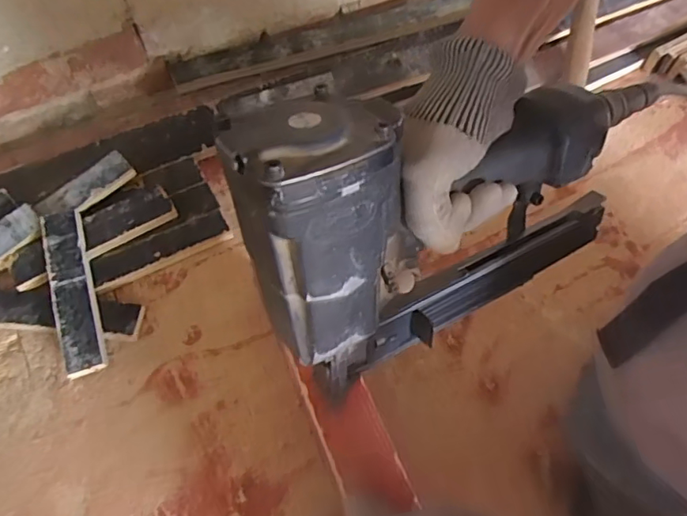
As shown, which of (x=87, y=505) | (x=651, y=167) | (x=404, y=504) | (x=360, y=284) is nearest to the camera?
(x=360, y=284)

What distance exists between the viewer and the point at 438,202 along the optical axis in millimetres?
302

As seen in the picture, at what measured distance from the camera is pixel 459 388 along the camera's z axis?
499 millimetres

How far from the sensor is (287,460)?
0.455 metres

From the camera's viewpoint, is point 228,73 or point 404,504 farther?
point 228,73

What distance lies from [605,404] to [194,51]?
2.013 feet

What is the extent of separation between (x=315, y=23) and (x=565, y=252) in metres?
0.489

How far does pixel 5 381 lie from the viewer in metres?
0.477

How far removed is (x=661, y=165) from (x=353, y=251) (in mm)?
556

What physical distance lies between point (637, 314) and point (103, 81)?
2.021 ft

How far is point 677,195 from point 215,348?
1.817 feet

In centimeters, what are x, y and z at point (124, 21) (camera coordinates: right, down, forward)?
(-24.6, -26.5, 59.8)

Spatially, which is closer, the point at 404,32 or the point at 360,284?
the point at 360,284

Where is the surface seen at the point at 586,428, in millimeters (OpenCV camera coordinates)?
(193, 135, 421)

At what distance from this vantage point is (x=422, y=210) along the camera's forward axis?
30.0 cm

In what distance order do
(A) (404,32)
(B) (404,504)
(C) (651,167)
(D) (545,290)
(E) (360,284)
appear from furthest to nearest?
(A) (404,32) → (C) (651,167) → (D) (545,290) → (B) (404,504) → (E) (360,284)

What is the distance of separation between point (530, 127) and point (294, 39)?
0.463 meters

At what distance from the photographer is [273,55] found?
2.303 ft

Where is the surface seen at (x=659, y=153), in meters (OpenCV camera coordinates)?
(0.399, -0.131, 0.671)

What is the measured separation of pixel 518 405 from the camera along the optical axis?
49.6 cm

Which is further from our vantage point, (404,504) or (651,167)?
(651,167)

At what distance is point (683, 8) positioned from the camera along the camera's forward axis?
78.7 centimetres

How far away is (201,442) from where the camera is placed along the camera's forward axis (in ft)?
1.501
